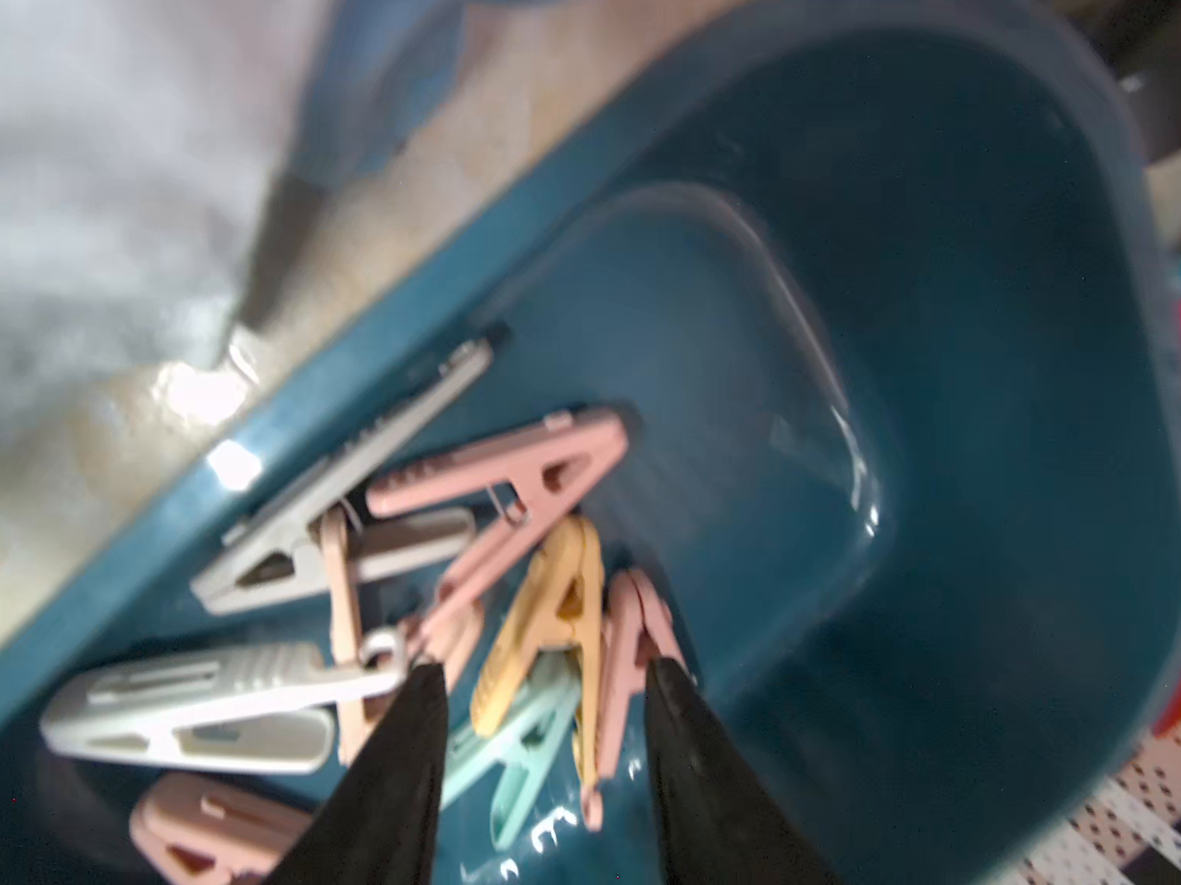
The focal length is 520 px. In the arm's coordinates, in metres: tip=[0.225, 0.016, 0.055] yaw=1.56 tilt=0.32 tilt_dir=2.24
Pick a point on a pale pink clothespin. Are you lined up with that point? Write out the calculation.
Pale pink clothespin: at (209, 831)
Where the gripper would land: (501, 579)
Offset right in the image ≈ -0.073 m
Offset up in the image ≈ -0.051 m
Image right, in the arm's axes = (cos(yaw), sin(yaw)) = (cos(1.56), sin(1.56)) = (0.011, 1.000)
Image up, in the arm's axes = (-sin(yaw), cos(yaw)) = (-1.000, 0.011)
Move = offset right × image right + offset up × image up = -0.073 × (0.011, 1.000) + (-0.051) × (-1.000, 0.011) = (0.050, -0.074) m
Target = tip + move = (0.225, 0.016) + (0.050, -0.074) = (0.275, -0.058) m
Length of the move = √(0.050² + (-0.074)²) = 0.089 m
Lined up (within 0.02 m)? 0.089 ≥ 0.02, so no
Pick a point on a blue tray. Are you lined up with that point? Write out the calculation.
Blue tray: at (830, 255)
Where the gripper would land: (501, 579)
Offset right in the image ≈ 0.070 m
Offset up in the image ≈ 0.076 m
Image right, in the arm's axes = (cos(yaw), sin(yaw)) = (cos(1.56), sin(1.56)) = (0.011, 1.000)
Image up, in the arm's axes = (-sin(yaw), cos(yaw)) = (-1.000, 0.011)
Move = offset right × image right + offset up × image up = 0.070 × (0.011, 1.000) + 0.076 × (-1.000, 0.011) = (-0.075, 0.071) m
Target = tip + move = (0.225, 0.016) + (-0.075, 0.071) = (0.150, 0.087) m
Length of the move = √((-0.075)² + 0.071²) = 0.103 m
Lined up (within 0.02 m)? 0.103 ≥ 0.02, so no
